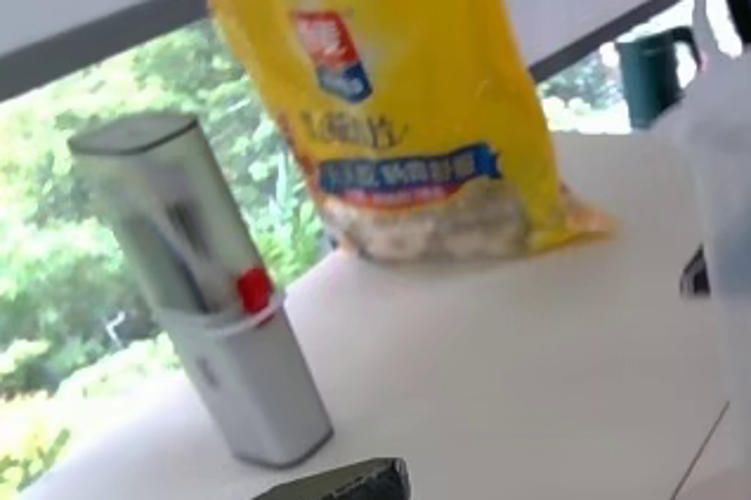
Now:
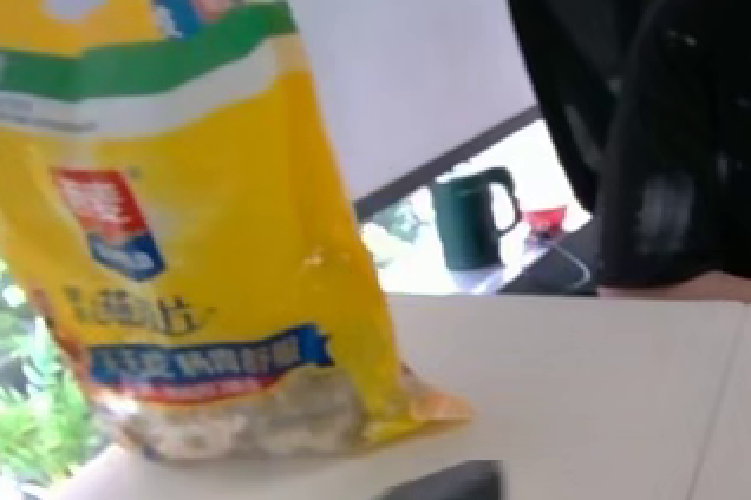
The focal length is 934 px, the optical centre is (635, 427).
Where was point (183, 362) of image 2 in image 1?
[386, 172]
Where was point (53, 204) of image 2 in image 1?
[291, 42]
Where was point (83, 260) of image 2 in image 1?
[313, 88]
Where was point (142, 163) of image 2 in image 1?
[355, 4]
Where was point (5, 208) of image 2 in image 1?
[257, 48]
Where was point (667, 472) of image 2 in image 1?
out of view
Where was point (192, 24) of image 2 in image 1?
out of view
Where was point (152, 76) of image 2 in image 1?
out of view
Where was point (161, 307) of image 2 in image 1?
[370, 126]
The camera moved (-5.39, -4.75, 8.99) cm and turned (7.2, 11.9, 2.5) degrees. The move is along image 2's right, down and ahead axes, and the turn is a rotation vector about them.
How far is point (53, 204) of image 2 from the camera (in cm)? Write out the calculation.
Match in image 1: (291, 42)
Lens distortion: too large to triangulate
Depth ≈ 44.5 cm
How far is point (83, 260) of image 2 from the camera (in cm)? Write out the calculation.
Match in image 1: (313, 88)
Lens distortion: too large to triangulate
Depth ≈ 45.5 cm
